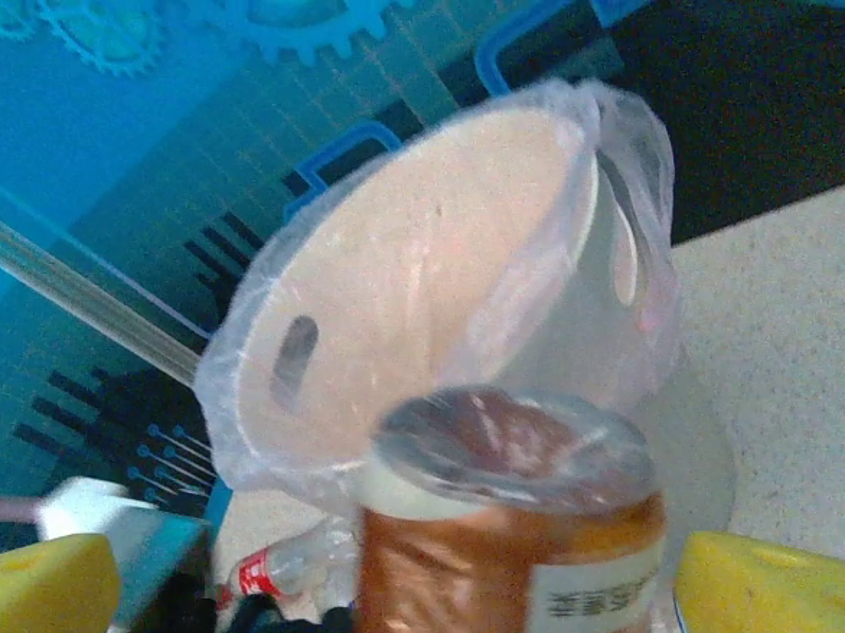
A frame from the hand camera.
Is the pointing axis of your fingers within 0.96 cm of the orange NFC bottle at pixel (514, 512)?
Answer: No.
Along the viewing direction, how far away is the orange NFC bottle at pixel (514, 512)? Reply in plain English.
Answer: Estimated at 9.1 cm.
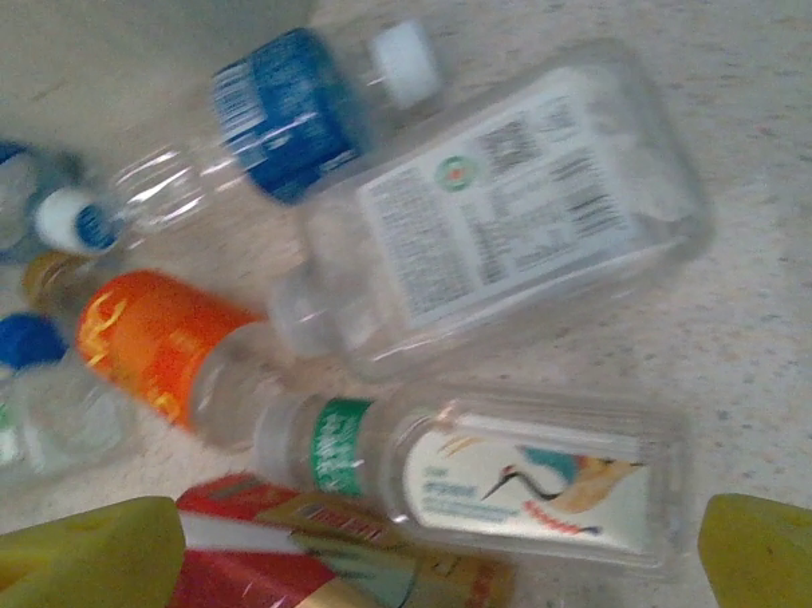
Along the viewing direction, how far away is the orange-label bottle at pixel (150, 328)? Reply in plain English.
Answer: Estimated at 21.1 cm.
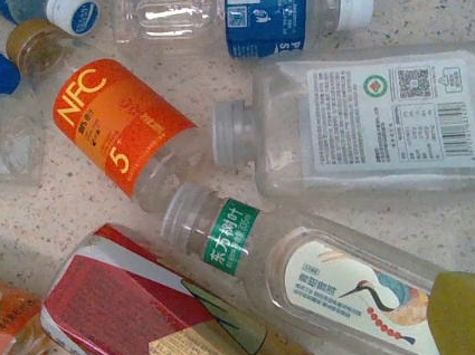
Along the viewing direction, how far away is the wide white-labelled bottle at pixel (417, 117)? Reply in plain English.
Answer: Estimated at 23.2 cm.
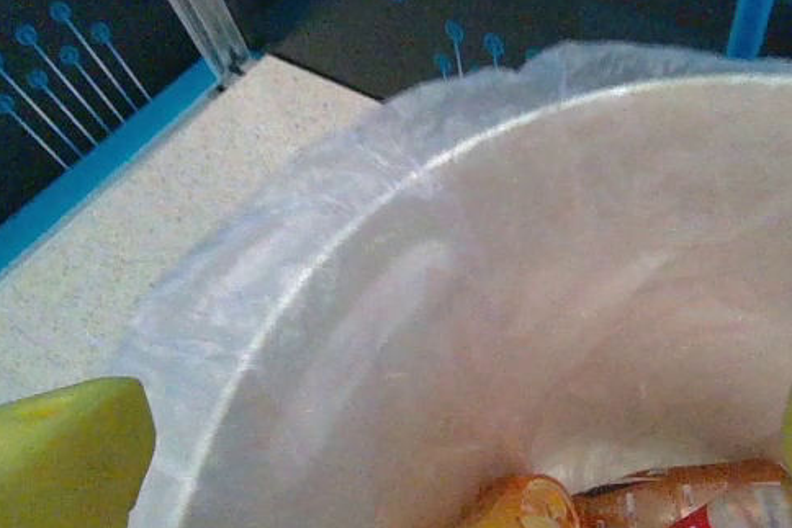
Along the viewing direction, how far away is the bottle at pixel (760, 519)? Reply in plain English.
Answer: Estimated at 29.8 cm.
